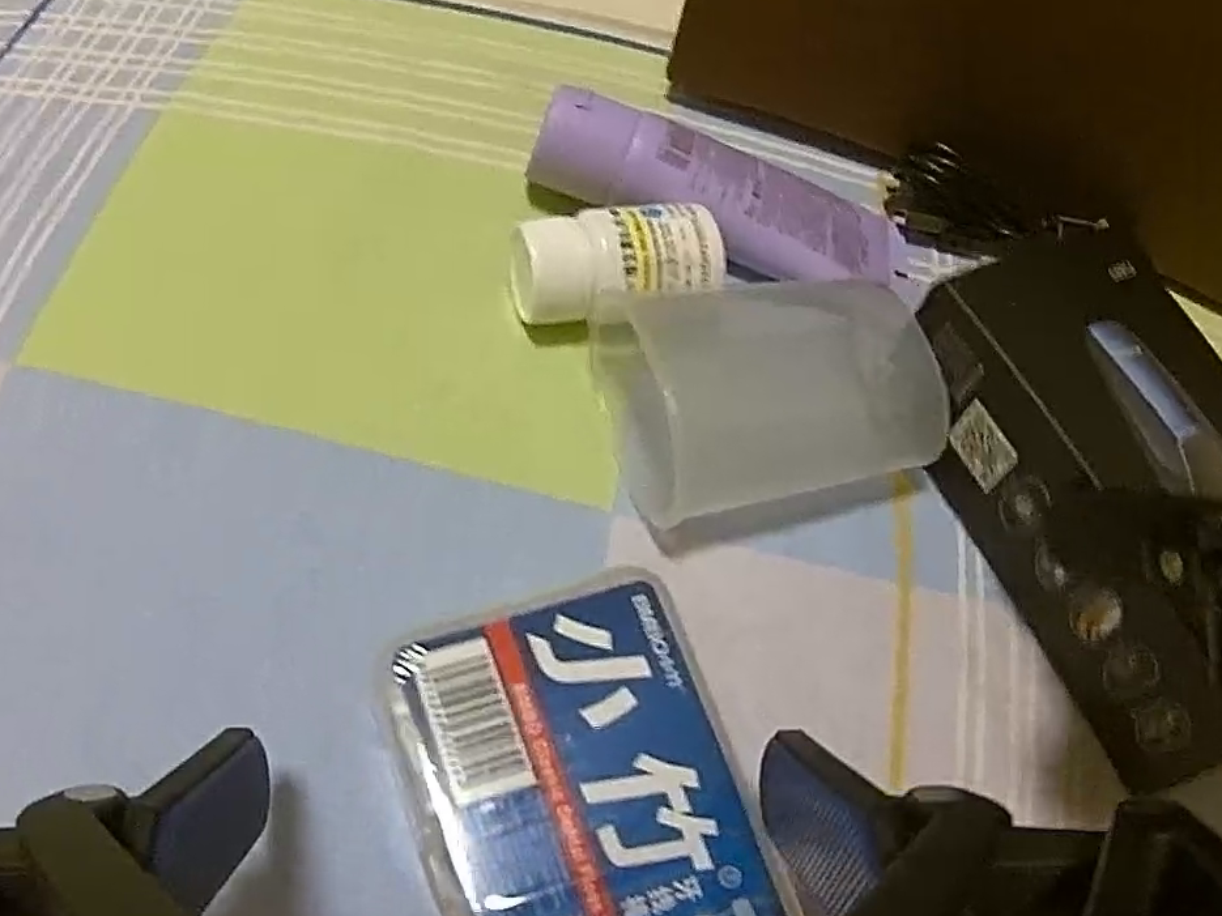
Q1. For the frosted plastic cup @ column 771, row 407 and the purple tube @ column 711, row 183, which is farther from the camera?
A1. purple tube

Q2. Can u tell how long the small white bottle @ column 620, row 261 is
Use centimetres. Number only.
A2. 4.6

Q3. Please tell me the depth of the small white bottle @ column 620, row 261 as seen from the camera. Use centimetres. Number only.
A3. 19.8

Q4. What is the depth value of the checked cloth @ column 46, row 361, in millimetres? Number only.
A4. 199

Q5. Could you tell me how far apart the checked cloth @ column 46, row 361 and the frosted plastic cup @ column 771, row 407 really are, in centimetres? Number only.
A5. 15.6

